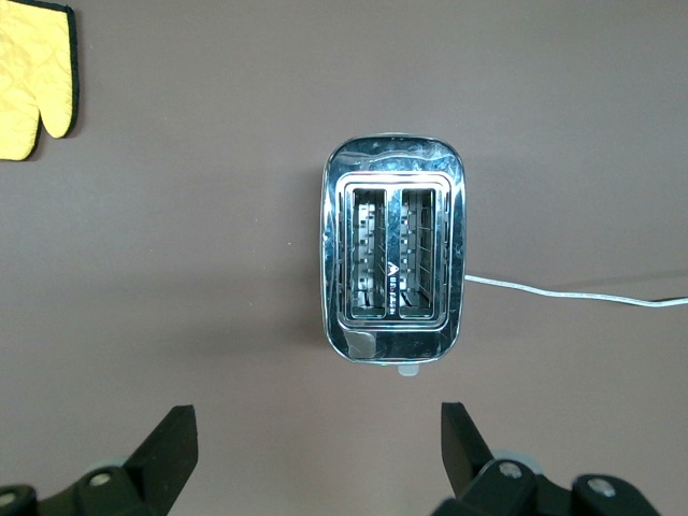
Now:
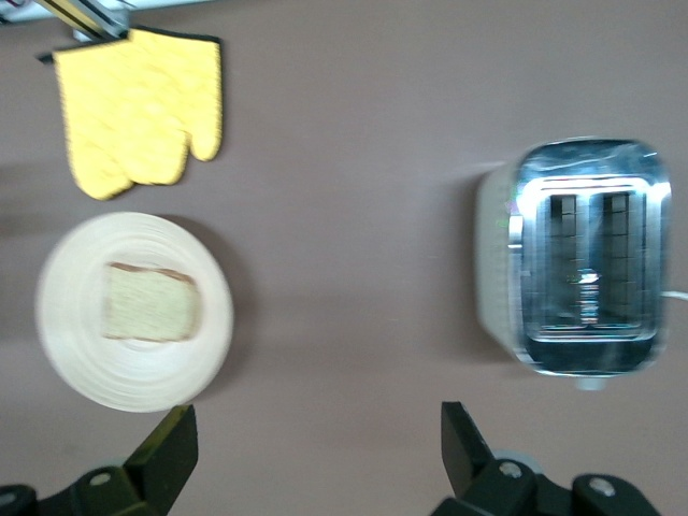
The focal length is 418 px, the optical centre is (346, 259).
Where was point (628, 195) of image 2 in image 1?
[434, 192]
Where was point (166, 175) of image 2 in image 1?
[14, 151]
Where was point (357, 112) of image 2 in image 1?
[216, 95]
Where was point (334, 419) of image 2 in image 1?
[194, 399]
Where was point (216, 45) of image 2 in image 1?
[65, 15]
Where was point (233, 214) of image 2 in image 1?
[91, 194]
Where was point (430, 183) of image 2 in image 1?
[287, 170]
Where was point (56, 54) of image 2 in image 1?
out of view
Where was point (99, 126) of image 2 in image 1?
out of view
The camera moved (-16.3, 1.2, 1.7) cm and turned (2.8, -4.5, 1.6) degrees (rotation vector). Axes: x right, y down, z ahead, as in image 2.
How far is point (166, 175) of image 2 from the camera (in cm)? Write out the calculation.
Same point in image 1: (14, 151)
Lens distortion: small
Without the rotation = (14, 151) rotated by (-2.8, 4.5, -1.6) degrees = (65, 186)
Parallax in x = 65 - 166 = -101 px
Pixels from centre = 65 - 346 = -281 px
Depth = (focal length · move right - pixels from centre · move ahead) / parallax = (418 · (-16.3) - (-281) · 1.7) / (-101) = (-6813.4 - (-477.7)) / (-101) = -6335.7 / (-101) = 62.7 cm
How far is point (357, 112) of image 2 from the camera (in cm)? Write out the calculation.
Same point in image 1: (216, 95)
Lens distortion: small
Without the rotation = (216, 95) rotated by (-2.8, 4.5, -1.6) degrees = (249, 124)
Parallax in x = 249 - 357 = -108 px
Pixels from centre = 249 - 346 = -97 px
Depth = (focal length · move right - pixels from centre · move ahead) / parallax = (418 · (-16.3) - (-97) · 1.7) / (-108) = (-6813.4 - (-164.9)) / (-108) = -6648.5 / (-108) = 61.6 cm
